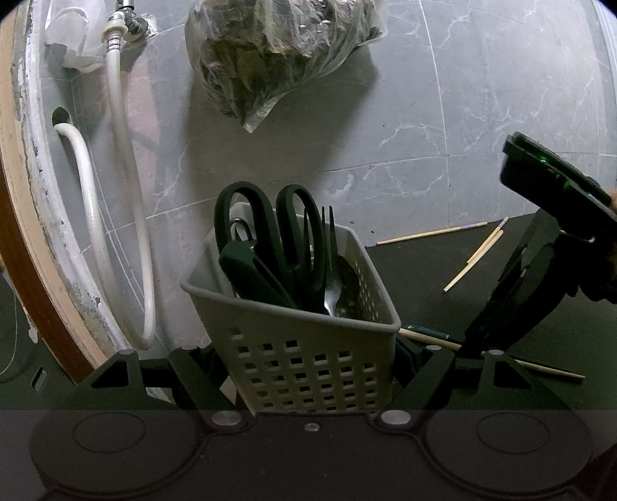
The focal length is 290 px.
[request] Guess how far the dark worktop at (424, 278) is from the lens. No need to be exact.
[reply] 38 cm.
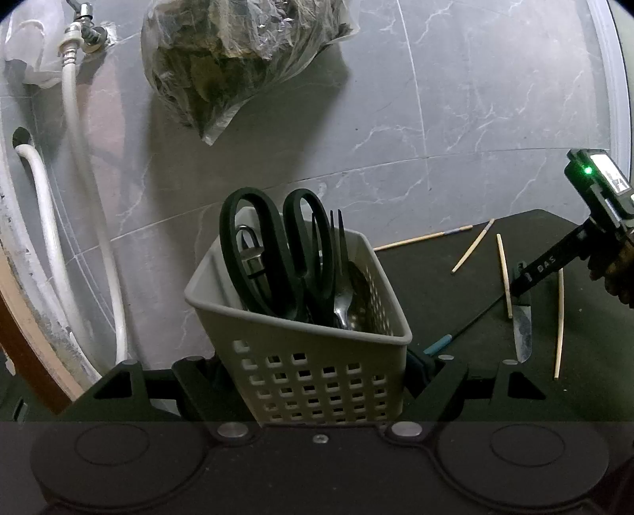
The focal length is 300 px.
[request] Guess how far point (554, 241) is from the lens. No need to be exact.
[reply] 41 cm.
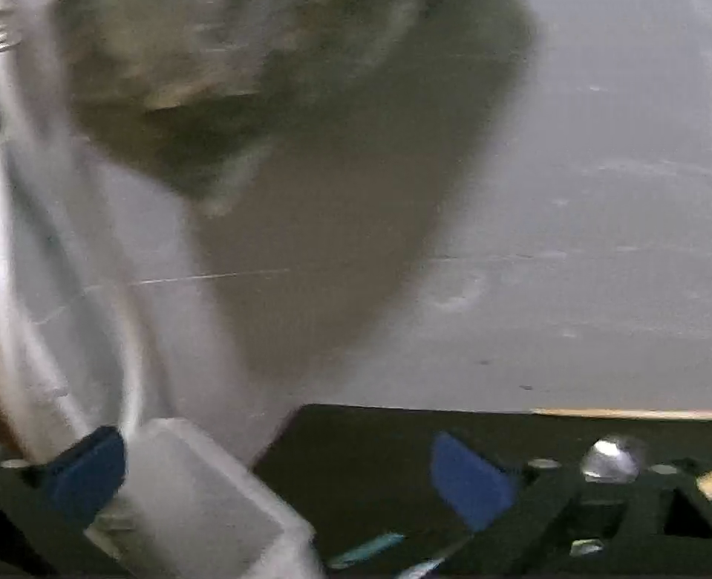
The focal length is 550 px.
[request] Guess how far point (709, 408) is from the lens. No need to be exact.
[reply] 37 cm.
